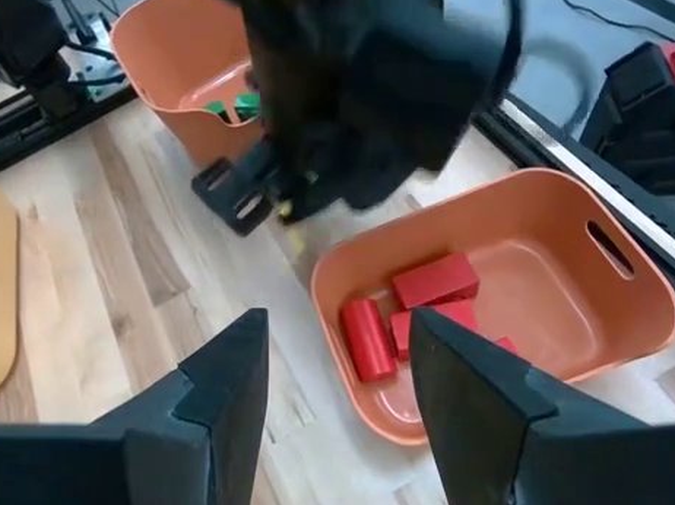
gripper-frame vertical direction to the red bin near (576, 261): down
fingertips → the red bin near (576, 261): 12.6 inches
